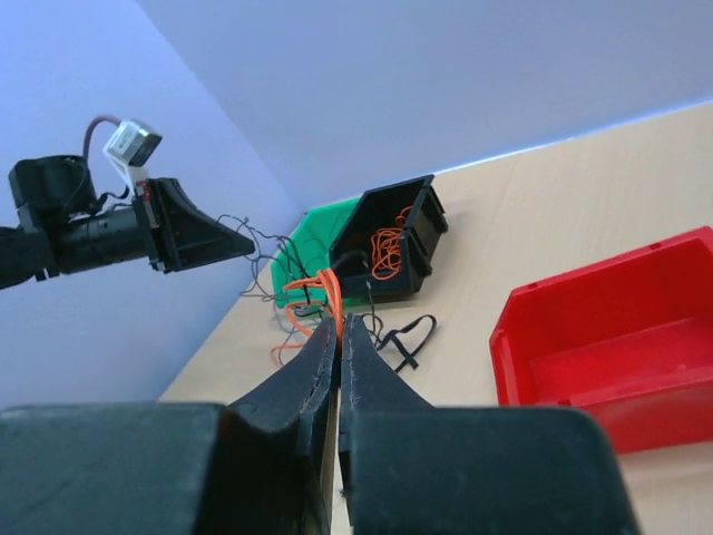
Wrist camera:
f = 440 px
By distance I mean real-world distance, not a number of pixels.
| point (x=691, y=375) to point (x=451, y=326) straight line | 26 cm |
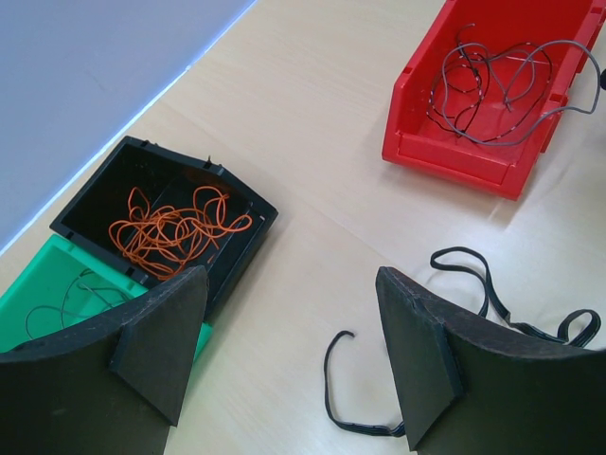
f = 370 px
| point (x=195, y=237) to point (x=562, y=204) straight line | 34 cm |
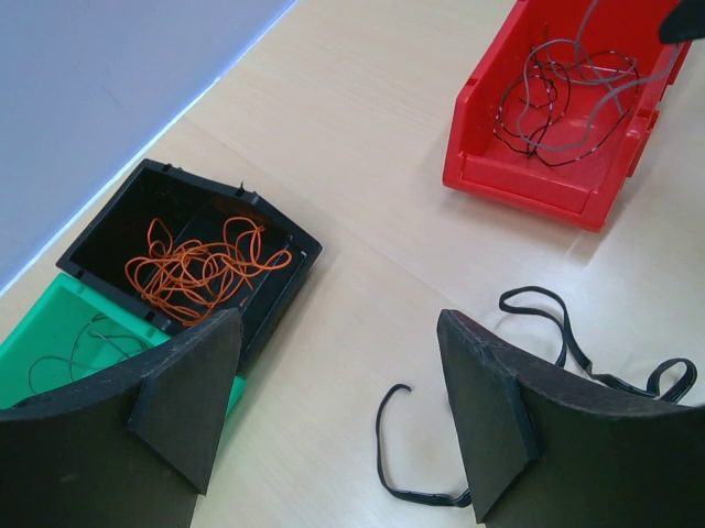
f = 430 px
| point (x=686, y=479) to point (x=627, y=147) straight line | 28 cm |
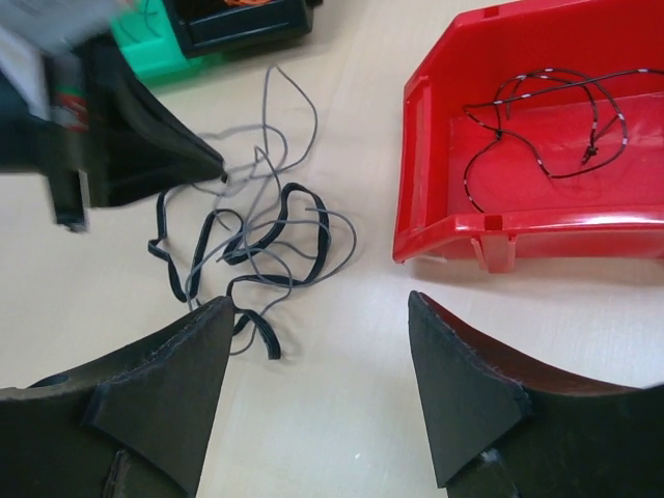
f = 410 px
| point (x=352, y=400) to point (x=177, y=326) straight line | 17 cm |
